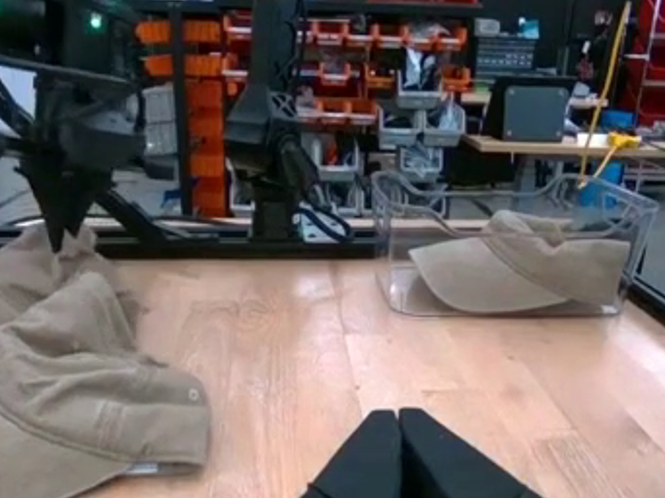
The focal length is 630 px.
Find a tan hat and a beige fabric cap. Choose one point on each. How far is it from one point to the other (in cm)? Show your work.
Tan hat: at (67, 413), depth ≈ 34.8 cm
Beige fabric cap: at (512, 271), depth ≈ 57.2 cm
Offset across the image ≈ 32.4 cm
Depth offset = 57.2 - 34.8 = 22.4 cm
Distance = √(offset across the image² + depth offset²) = √(32.4² + 22.4²) = 39.4 cm
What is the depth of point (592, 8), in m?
3.31
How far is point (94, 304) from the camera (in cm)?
43.8
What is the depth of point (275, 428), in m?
0.41
